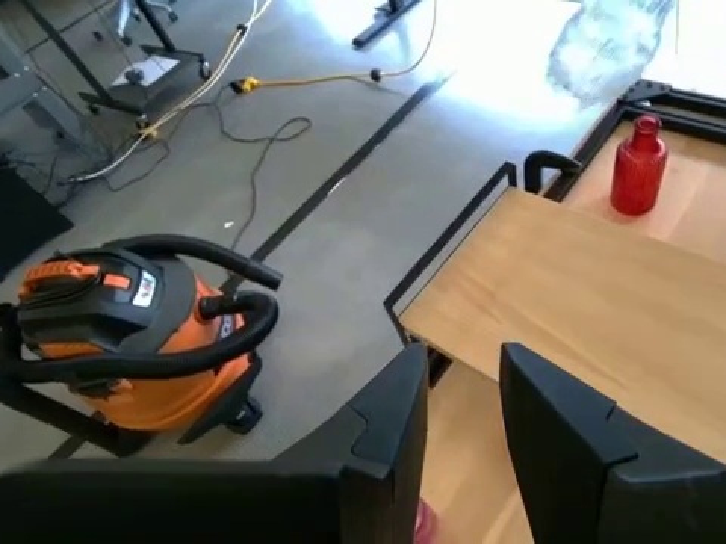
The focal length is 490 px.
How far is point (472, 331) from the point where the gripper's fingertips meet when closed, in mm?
328

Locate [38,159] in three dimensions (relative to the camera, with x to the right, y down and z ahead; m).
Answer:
(-1.700, -0.594, 2.769)

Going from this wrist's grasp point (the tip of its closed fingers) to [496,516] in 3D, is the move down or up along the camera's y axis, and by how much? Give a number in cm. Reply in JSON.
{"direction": "down", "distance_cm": 21.7}

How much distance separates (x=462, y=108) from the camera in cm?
220.4

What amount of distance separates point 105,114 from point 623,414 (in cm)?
349.1

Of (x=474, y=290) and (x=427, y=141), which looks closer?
(x=474, y=290)

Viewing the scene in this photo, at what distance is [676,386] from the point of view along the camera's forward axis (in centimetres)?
34.3

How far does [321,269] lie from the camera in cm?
185.8

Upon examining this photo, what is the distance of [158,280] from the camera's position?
138.8 centimetres

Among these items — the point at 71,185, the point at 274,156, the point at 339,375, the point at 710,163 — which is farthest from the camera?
the point at 71,185

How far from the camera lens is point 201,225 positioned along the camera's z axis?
2.215 meters

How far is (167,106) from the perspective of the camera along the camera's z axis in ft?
9.532

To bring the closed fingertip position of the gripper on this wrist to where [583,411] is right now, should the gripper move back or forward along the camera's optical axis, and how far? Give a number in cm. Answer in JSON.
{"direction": "back", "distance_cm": 3.9}

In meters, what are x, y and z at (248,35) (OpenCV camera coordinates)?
(-0.723, -1.520, 3.241)

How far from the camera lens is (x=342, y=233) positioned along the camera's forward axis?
193.8 cm

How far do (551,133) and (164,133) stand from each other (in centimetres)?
203.1

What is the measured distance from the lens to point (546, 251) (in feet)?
1.477

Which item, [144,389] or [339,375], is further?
[339,375]

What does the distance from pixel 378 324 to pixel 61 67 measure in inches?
120.54

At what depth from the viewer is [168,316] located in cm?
133.8

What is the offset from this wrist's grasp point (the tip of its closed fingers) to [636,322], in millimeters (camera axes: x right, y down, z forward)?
(204, 22, 275)

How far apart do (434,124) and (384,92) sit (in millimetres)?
407

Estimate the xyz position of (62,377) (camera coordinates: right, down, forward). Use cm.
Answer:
(-72.6, 25.7, 126.6)

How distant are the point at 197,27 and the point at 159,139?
48.24 inches

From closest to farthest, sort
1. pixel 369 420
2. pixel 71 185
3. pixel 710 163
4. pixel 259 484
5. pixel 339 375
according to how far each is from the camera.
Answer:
pixel 259 484, pixel 369 420, pixel 710 163, pixel 339 375, pixel 71 185

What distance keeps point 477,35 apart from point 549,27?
37.0 cm
